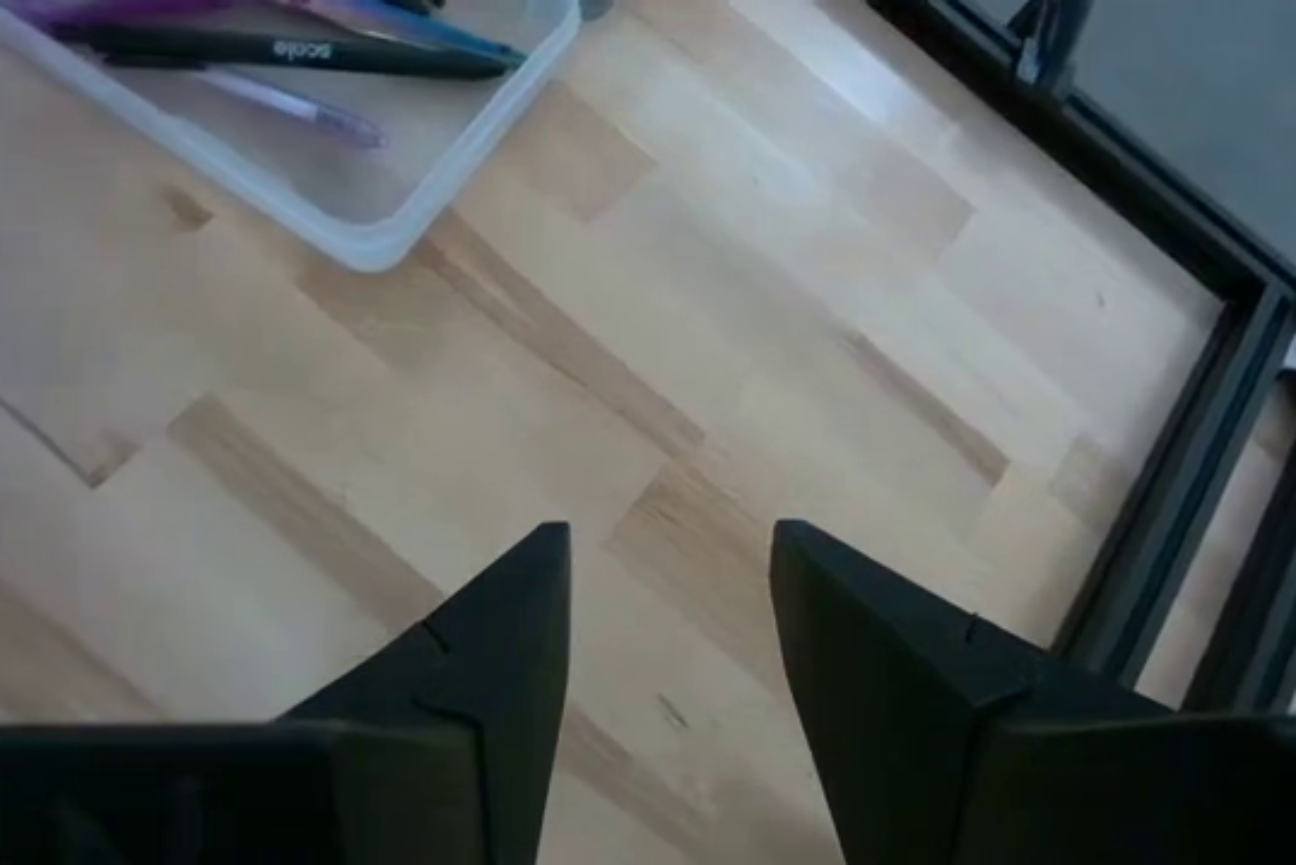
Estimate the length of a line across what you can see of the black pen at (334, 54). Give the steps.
Actual size ≈ 15.1 cm
Opposite edges: (65, 41), (505, 63)
Size in pixels = √((505 − 65)² + (63 − 41)²) = 441 px
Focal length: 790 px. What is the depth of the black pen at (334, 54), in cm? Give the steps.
Depth = focal length × actual size ÷ size in pixels = 790 × 15.1 ÷ 441 = 27.0 cm
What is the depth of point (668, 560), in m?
0.27
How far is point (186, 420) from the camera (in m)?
0.24
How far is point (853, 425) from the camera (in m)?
0.29
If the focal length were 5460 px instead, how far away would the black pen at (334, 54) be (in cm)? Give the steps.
Depth = focal length × actual size ÷ size in pixels = 5460 × 15.1 ÷ 441 = 187.0 cm
